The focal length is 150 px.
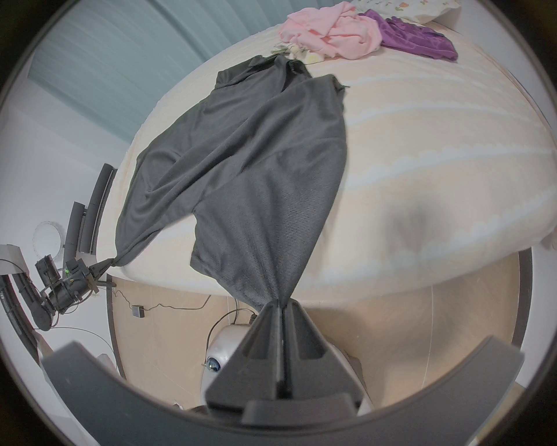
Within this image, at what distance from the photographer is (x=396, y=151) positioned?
0.109 meters

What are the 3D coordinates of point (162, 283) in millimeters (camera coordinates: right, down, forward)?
(-201, 104, 209)

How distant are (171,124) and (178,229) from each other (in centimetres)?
43.4

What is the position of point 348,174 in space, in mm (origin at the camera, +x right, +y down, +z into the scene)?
(62, -43, 121)

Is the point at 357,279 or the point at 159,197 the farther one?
the point at 159,197

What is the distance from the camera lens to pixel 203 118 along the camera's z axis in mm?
256

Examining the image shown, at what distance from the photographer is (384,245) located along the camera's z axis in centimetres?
10.0

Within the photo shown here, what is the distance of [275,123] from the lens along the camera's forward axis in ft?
0.511

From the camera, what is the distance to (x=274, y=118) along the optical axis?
0.531 feet

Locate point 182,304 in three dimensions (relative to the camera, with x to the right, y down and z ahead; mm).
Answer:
(-548, 464, 712)

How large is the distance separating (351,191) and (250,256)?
0.102 meters

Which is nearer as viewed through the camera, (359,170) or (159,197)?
(359,170)

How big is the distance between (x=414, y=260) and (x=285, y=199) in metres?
0.119

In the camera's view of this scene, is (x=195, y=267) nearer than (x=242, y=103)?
Yes

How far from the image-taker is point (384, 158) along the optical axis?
0.112 metres

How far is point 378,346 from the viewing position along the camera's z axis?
1.173ft

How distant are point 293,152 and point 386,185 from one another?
0.091 metres

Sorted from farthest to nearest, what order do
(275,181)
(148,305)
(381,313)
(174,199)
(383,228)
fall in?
(148,305), (381,313), (174,199), (275,181), (383,228)

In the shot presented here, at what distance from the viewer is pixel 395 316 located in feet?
1.201

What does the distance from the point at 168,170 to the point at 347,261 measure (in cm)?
29.4

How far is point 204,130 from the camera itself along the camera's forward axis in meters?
0.233

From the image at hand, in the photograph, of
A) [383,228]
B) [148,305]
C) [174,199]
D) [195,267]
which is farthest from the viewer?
[148,305]

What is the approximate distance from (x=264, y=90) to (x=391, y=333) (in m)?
0.730
